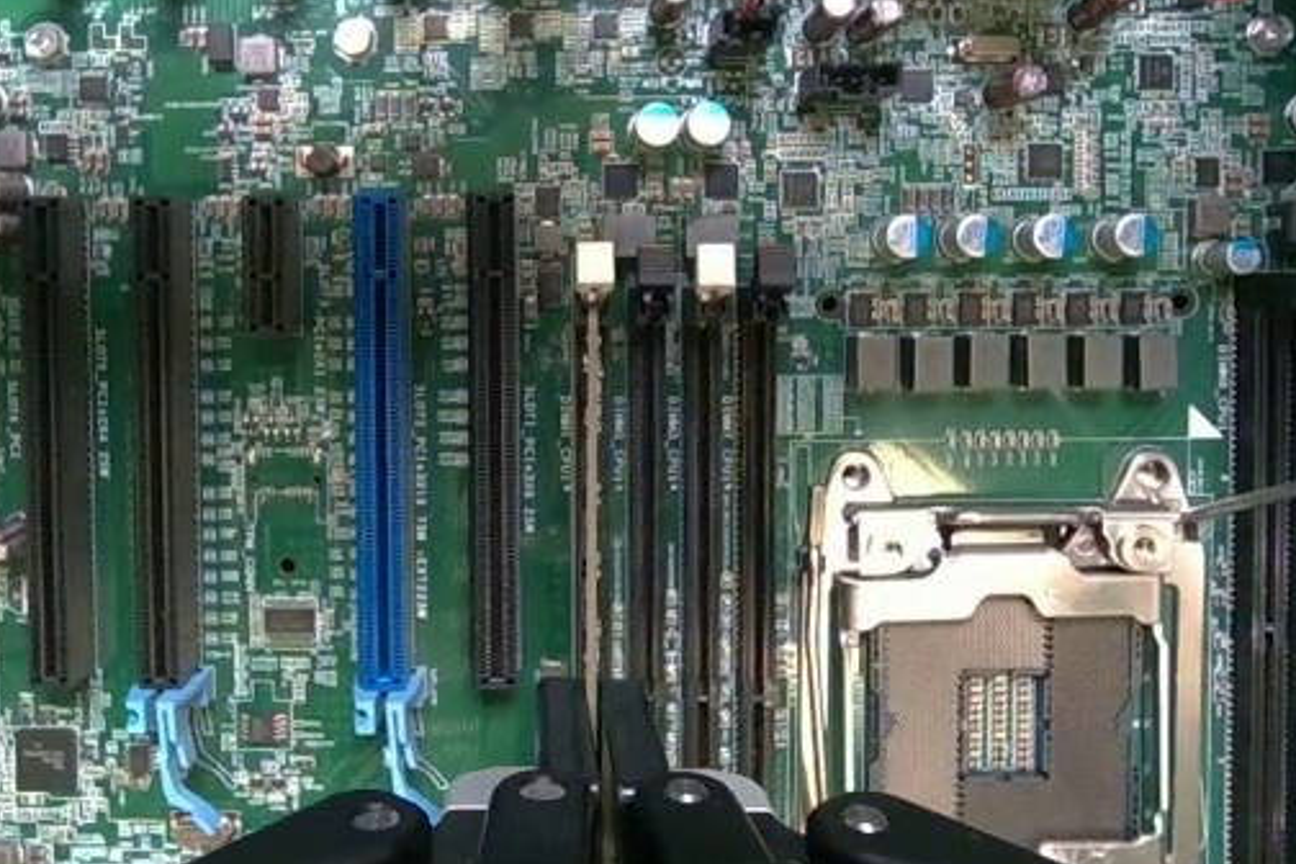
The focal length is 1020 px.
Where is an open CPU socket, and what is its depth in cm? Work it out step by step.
Pixel: (1024, 693)
Edges: (801, 681), (1202, 681)
Size in the image = 1202 - 801 = 401 px
Physical size ~ 7.6 cm
Depth = focal length * physical size / size in the image = 1020 * 7.6 / 401 = 19.3 cm
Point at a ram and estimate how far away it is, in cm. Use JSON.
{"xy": [592, 471], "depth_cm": 18.8}
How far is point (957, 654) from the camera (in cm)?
19.0
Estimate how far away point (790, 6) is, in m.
0.190
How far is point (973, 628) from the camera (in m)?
0.190
